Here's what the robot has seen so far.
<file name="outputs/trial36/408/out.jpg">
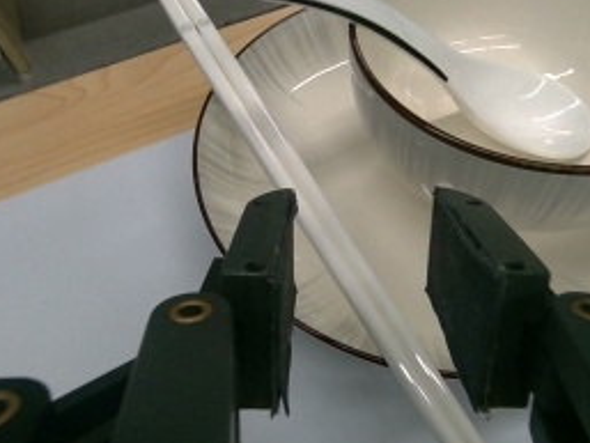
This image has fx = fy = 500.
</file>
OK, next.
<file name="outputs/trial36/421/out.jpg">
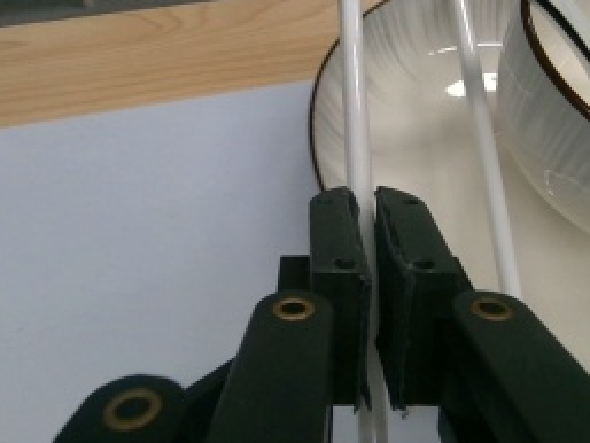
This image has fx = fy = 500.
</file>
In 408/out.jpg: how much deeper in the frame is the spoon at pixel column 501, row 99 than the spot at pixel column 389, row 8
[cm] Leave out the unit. 2.5
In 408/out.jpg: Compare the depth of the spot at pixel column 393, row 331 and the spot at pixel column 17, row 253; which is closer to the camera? spot at pixel column 393, row 331
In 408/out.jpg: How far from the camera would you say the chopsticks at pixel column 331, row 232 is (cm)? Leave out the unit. 14.8
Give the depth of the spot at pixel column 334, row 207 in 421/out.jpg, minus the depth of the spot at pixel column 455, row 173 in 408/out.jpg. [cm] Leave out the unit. -3.0
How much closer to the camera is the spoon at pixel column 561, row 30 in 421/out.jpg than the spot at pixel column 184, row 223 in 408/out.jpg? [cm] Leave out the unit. 6.8
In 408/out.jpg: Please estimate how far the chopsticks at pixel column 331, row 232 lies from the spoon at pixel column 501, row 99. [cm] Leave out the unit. 8.3
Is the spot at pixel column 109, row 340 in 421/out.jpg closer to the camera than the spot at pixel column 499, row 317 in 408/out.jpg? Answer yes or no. no
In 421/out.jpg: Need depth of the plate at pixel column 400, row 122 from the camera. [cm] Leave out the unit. 19.2
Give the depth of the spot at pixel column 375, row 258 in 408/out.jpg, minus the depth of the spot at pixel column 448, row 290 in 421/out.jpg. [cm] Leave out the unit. 10.1
